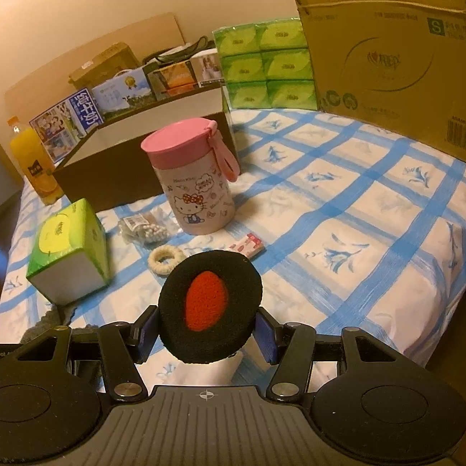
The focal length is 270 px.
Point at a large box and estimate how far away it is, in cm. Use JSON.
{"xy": [108, 170], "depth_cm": 43.6}
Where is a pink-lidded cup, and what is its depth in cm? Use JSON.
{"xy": [193, 164], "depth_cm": 29.8}
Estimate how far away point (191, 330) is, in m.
0.124
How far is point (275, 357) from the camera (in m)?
0.092
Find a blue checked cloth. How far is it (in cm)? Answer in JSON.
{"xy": [369, 222], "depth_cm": 28.7}
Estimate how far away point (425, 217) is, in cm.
25.5
